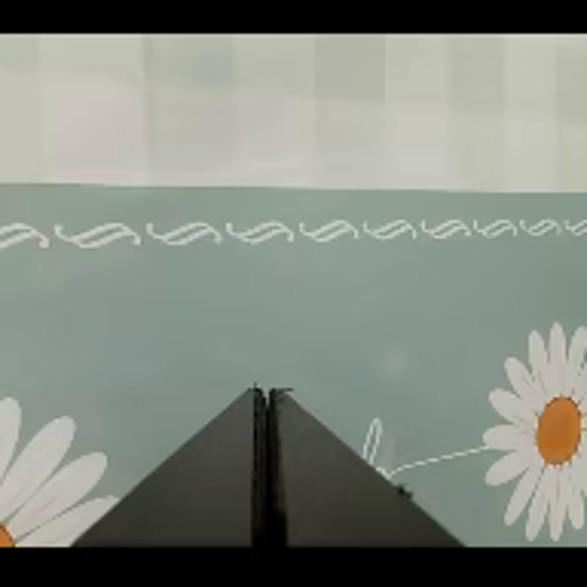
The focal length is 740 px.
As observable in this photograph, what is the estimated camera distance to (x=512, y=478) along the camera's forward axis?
39.8 centimetres

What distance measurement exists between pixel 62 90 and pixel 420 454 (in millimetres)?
232

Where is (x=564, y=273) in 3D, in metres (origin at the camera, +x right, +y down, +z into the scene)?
(0.151, -0.011, 0.413)

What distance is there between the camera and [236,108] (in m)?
0.301

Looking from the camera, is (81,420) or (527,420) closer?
(81,420)

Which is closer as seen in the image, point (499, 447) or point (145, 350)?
point (145, 350)

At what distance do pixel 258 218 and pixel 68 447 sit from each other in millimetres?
119

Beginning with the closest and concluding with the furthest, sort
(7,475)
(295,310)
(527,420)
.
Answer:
(7,475) → (295,310) → (527,420)

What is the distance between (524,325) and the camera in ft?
1.306

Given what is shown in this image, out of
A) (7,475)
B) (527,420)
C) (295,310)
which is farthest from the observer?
(527,420)

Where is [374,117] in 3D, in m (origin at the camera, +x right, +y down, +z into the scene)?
(0.037, -0.081, 0.339)

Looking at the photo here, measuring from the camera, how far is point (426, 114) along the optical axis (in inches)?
13.98

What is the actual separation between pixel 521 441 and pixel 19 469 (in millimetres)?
263

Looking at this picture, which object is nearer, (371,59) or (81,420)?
(81,420)

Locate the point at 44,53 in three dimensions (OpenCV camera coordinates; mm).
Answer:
(-89, -85, 260)

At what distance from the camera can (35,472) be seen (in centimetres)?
26.3

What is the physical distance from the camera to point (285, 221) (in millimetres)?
317

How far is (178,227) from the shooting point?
29.1 cm

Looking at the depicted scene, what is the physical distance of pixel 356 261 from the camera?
1.107ft

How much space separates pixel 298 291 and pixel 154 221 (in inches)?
2.84

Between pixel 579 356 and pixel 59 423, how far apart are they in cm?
29.5

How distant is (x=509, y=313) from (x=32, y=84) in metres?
0.260

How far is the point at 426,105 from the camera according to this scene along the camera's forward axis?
355 mm
